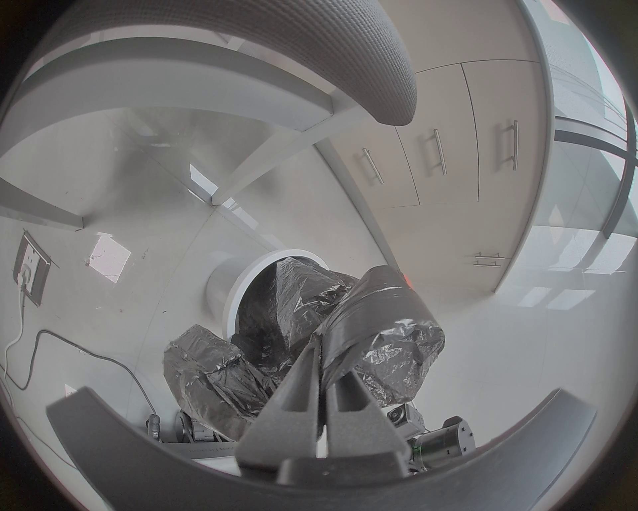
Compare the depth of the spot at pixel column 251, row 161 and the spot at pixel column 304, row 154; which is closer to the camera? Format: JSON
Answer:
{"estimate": "spot at pixel column 251, row 161"}
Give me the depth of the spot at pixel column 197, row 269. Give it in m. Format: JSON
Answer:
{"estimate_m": 0.362}
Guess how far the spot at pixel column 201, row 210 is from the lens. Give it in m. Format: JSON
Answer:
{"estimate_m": 0.363}
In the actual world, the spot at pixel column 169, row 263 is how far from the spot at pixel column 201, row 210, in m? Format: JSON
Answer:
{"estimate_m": 0.148}
